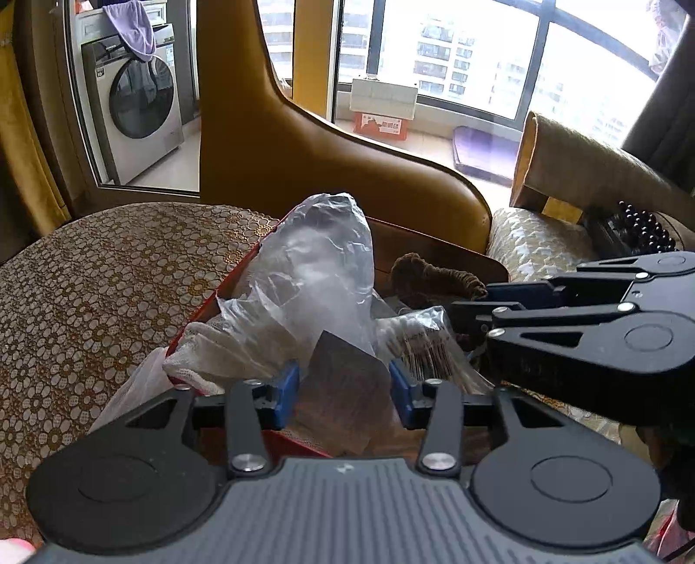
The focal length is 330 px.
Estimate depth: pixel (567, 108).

That's 63.6 inches.

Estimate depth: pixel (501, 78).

That's 64.8 inches.

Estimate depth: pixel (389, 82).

That's 65.2 inches.

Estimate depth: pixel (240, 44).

That's 17.4 inches.

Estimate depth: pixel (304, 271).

That's 6.6 inches.

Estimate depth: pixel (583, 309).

That's 3.9 inches.

